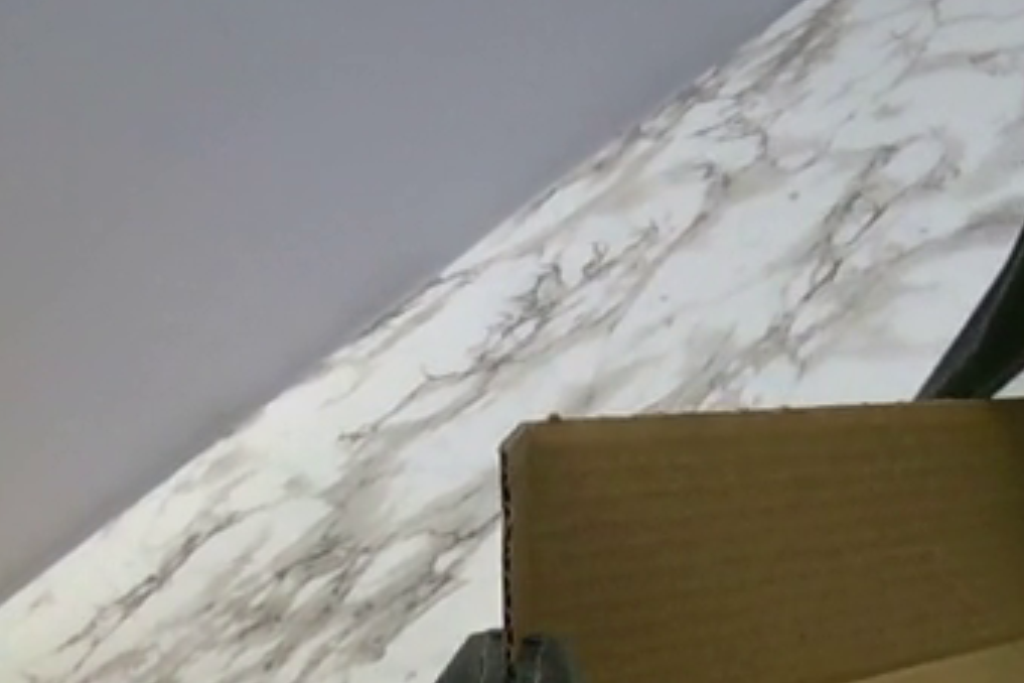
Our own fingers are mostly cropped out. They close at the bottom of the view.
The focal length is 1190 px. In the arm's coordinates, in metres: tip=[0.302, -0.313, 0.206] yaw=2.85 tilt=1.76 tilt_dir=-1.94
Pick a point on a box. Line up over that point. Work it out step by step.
Box: pixel (820, 611)
Spot straight below the gripper: below the image
Error right in the image ≈ 0.034 m
Error up in the image ≈ 0.039 m
Image right, in the arm's axes = (cos(yaw), sin(yaw)) = (cos(2.85), sin(2.85)) = (-0.958, 0.287)
Image up, in the arm's axes = (-sin(yaw), cos(yaw)) = (-0.287, -0.958)
Move = error right × image right + error up × image up = 0.034 × (-0.958, 0.287) + 0.039 × (-0.287, -0.958) = (-0.044, -0.028) m
New position = tip + move = (0.302, -0.313) + (-0.044, -0.028) = (0.258, -0.341) m
Distance to move = √((-0.044)² + (-0.028)²) = 0.052 m
Already lined up (within 0.02 m)? 0.052 ≥ 0.02, so no
